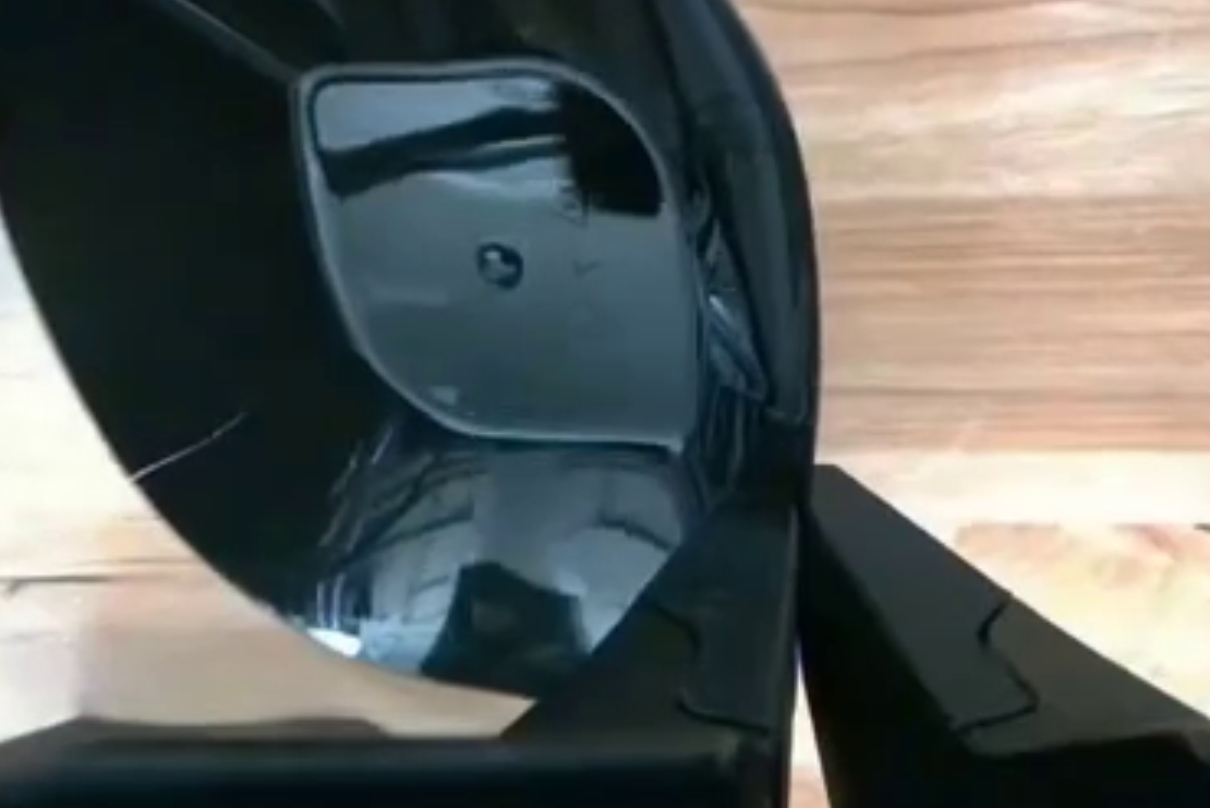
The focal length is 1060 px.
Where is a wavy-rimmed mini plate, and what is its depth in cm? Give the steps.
Pixel: (407, 292)
Endpoints: (29, 281), (810, 247)
Span in the image = √((810 − 29)² + (281 − 247)²) = 782 px
Physical span ≈ 9.3 cm
Depth = focal length × physical span / span in the image = 1060 × 9.3 / 782 = 12.6 cm
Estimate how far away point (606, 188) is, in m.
0.115
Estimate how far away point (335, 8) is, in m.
0.111
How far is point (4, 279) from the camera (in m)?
0.133
